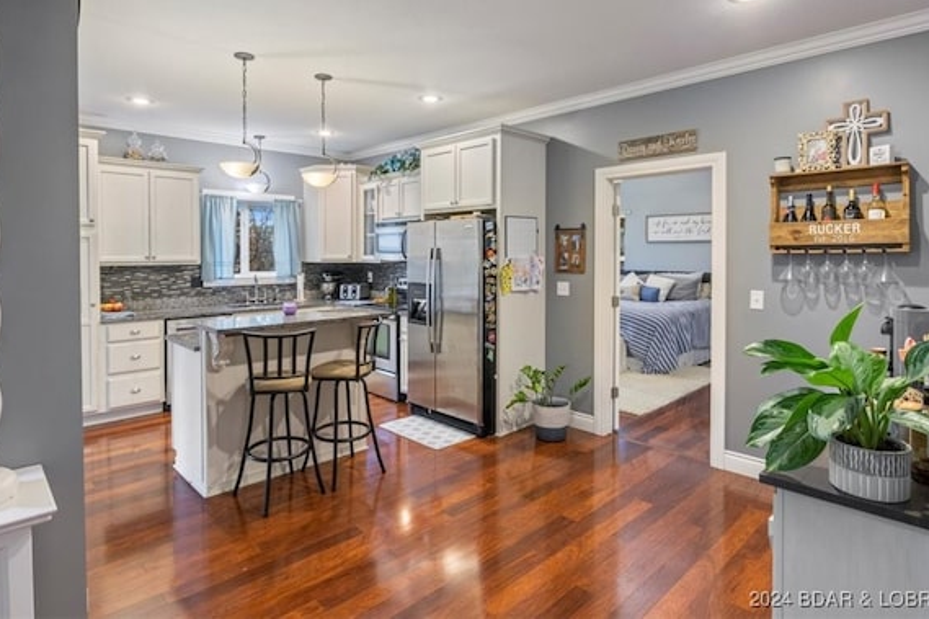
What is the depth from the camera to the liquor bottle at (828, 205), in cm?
310.7
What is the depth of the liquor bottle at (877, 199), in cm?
294.3
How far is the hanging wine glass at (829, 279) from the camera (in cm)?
317.8
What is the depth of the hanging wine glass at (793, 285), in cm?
331.8
